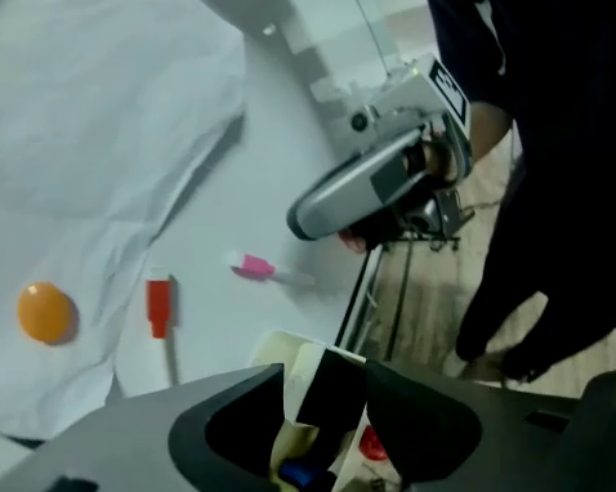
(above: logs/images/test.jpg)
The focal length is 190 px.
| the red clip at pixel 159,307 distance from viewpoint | 9.8 cm |
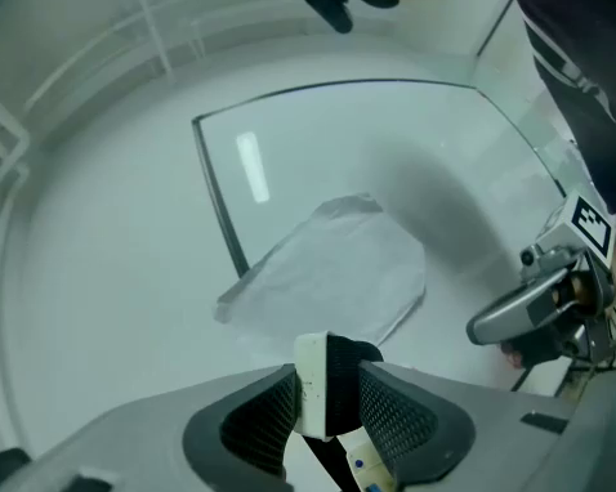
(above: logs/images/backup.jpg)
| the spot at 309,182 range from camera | 34.0 cm |
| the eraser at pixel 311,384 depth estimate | 8.8 cm |
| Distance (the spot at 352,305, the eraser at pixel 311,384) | 18.6 cm |
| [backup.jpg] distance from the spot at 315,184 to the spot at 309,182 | 1.1 cm |
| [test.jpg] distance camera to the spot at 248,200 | 17.1 cm |
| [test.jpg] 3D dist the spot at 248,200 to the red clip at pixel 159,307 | 11.2 cm |
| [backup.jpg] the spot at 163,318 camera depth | 25.3 cm |
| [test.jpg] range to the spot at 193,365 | 11.8 cm |
